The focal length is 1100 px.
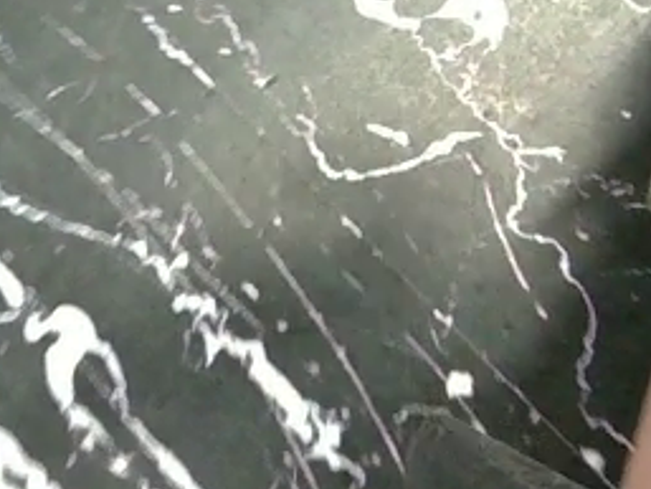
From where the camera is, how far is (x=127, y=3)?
0.926ft

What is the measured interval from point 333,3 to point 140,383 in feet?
0.356

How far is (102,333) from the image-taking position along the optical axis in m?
0.286

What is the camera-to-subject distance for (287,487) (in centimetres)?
28.6

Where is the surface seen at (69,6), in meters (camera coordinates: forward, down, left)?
(0.283, -0.062, 0.067)

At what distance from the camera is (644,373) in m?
0.283

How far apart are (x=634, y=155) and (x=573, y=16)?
3.6 cm

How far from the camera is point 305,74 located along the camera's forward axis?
0.282 m

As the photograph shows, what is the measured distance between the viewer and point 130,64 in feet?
0.927

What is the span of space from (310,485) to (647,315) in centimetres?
9.1

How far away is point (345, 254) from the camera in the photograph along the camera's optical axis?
28.3cm

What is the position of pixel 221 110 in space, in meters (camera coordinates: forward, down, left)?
(0.283, -0.034, 0.027)

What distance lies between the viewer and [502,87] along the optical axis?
11.05 inches

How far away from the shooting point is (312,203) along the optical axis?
0.283 metres

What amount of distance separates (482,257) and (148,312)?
85mm

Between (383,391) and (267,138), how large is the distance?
2.78 inches

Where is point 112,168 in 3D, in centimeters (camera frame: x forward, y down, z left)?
(28.4, -2.0, 5.6)
